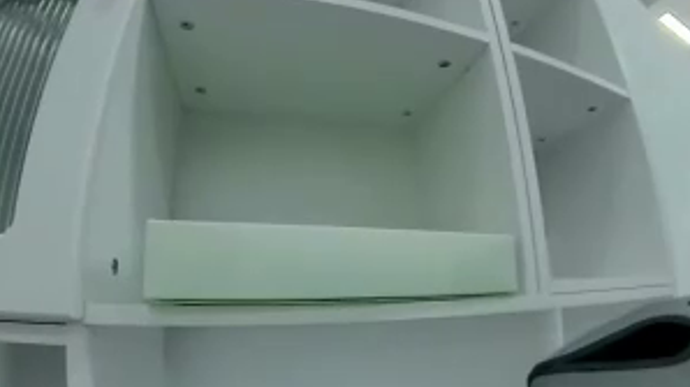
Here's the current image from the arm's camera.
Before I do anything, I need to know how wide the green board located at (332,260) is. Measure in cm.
5.8
